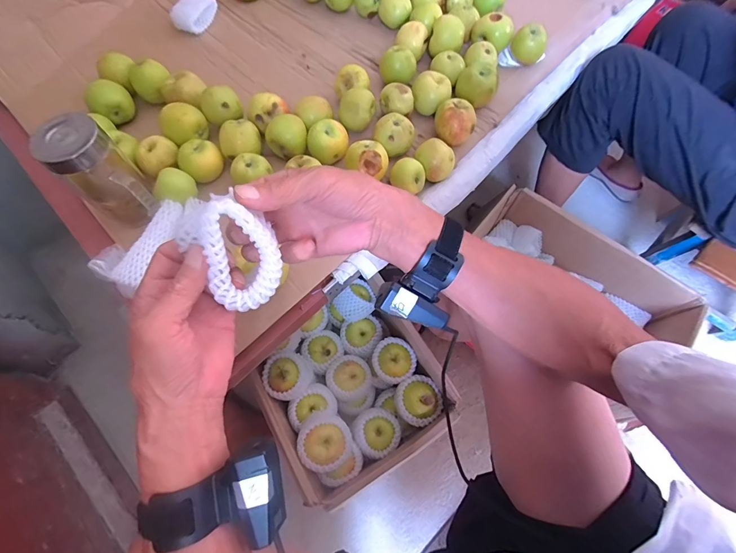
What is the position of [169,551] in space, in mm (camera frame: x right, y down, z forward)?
(-132, 183, 228)

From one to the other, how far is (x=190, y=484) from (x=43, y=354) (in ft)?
2.578

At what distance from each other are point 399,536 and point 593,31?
3.465 feet

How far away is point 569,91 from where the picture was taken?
2.061 feet

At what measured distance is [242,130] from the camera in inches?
19.27

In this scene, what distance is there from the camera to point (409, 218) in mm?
306

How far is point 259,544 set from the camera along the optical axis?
24.5cm

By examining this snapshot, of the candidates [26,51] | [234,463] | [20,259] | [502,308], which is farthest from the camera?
[20,259]

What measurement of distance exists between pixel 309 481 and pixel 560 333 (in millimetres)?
417

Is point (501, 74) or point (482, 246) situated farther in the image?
point (501, 74)

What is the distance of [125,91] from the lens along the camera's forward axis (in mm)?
557

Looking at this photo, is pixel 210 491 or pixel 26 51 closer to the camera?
pixel 210 491

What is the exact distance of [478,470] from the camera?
0.725 meters

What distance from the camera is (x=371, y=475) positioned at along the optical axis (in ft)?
1.750

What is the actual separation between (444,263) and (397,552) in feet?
2.188

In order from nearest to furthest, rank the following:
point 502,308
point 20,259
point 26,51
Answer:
point 502,308 < point 26,51 < point 20,259

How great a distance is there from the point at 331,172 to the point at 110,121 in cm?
48.7

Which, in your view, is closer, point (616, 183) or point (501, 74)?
point (501, 74)

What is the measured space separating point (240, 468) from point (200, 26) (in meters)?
0.766

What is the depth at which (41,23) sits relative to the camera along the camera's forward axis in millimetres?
619

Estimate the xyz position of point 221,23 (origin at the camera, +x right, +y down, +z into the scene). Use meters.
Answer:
(-0.288, -0.496, 0.673)

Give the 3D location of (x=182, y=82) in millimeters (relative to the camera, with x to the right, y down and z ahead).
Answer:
(-288, -302, 532)

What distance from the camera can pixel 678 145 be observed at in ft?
1.853
